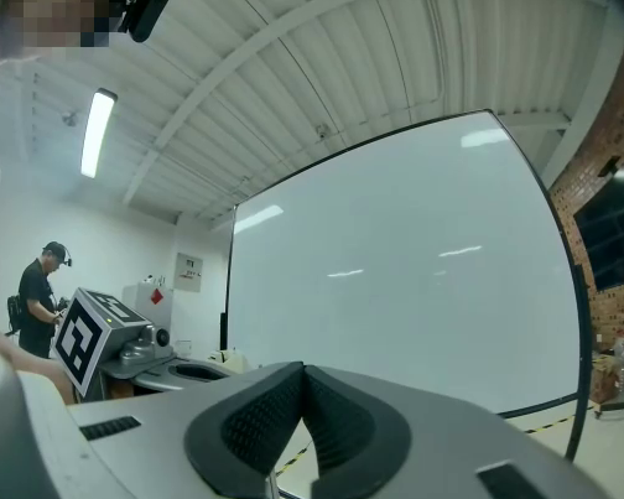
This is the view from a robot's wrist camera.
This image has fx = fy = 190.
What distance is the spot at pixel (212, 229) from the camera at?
312.4 centimetres.

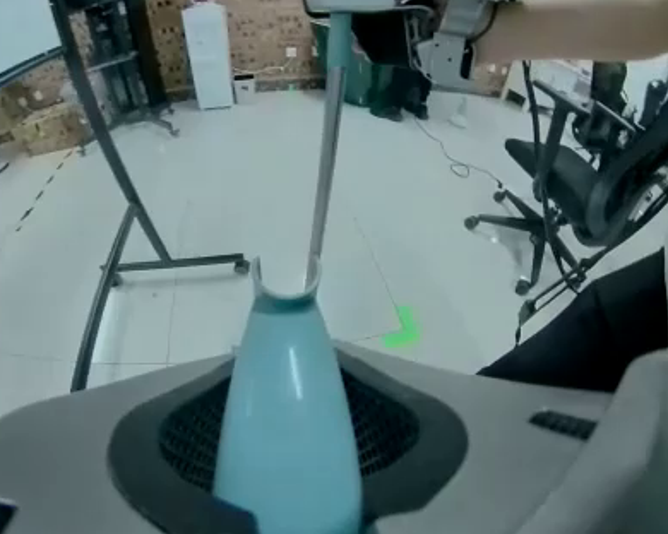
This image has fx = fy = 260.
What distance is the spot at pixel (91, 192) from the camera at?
102.6 centimetres.

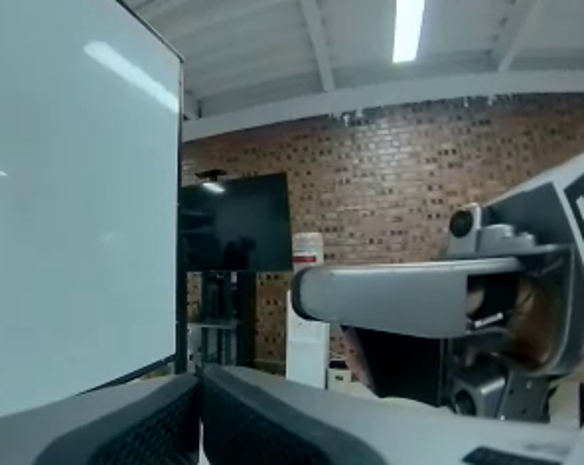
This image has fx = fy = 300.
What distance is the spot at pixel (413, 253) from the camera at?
259.0 centimetres.

